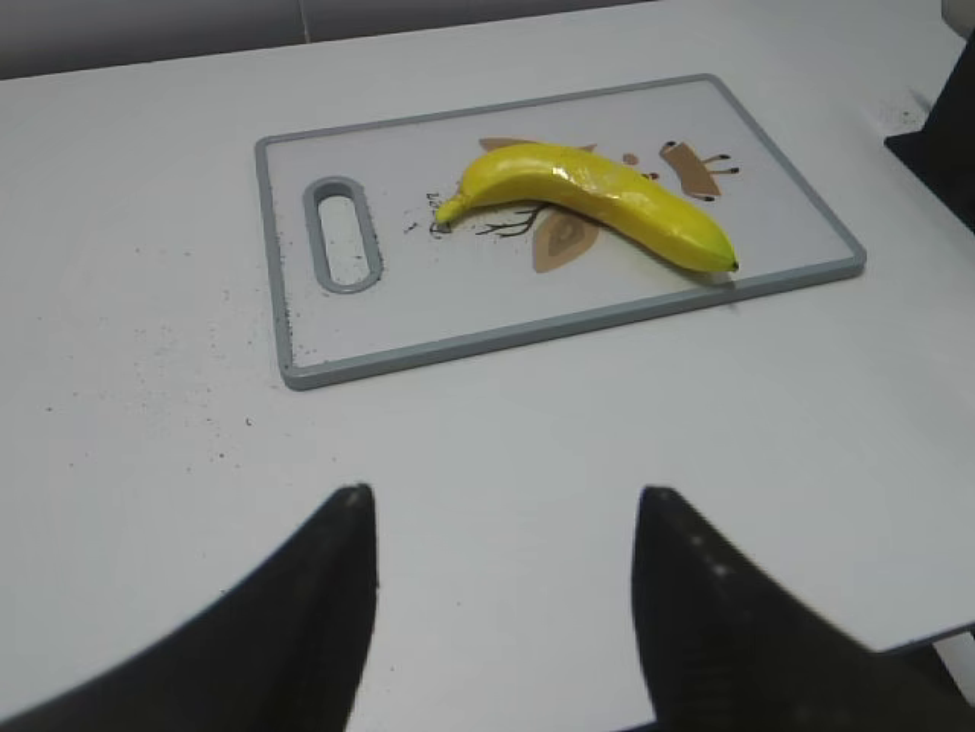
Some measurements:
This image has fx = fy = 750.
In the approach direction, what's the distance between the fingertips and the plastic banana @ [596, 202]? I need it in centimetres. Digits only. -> 36.8
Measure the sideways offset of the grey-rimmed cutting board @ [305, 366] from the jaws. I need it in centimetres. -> left by 11.0
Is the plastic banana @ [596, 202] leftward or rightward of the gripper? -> right
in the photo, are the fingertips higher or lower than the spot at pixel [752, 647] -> Higher.
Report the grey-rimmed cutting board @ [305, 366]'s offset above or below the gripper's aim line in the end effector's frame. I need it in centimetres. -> down by 8.7
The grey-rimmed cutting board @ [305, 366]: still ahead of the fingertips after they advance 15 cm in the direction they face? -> Yes.
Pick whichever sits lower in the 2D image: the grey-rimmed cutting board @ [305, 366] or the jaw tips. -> The jaw tips.
